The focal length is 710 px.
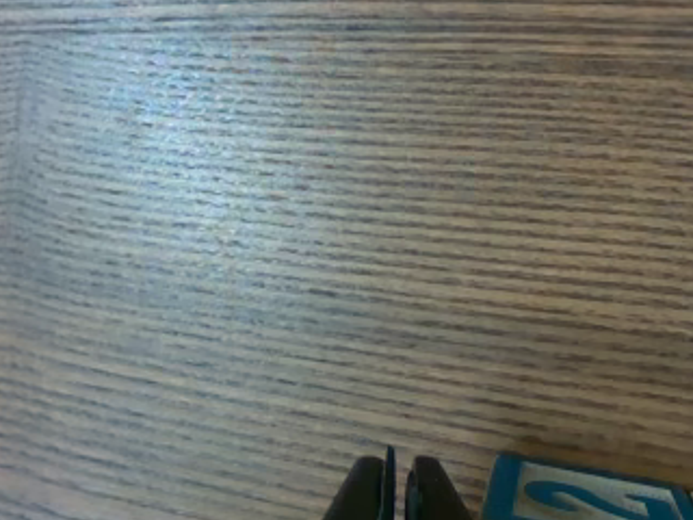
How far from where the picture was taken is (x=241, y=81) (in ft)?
0.417

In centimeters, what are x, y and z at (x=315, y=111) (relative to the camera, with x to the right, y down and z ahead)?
(-0.5, -2.6, 12.3)

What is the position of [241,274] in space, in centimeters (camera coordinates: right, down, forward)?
(-1.9, 0.2, 12.8)

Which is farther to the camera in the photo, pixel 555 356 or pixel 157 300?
pixel 157 300

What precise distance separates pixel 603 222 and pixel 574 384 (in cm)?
2.6

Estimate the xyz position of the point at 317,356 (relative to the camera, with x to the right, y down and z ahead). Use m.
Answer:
(-0.005, 0.017, 0.124)

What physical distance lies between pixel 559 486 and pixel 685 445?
0.074 feet

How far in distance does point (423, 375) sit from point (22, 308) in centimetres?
8.1

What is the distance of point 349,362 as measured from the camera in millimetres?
122

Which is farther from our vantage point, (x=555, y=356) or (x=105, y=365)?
(x=105, y=365)

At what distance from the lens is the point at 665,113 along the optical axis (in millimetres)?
105

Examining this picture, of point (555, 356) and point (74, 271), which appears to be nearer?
point (555, 356)

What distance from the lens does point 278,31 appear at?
0.409 feet

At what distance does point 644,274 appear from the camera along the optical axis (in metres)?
0.107

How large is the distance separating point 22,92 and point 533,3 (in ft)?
0.327

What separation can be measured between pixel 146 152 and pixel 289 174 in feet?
0.096

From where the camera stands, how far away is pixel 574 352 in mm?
110

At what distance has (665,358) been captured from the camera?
0.347 ft

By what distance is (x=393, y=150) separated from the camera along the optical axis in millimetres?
119

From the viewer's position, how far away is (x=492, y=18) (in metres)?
0.113

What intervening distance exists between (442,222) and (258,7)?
0.051 metres
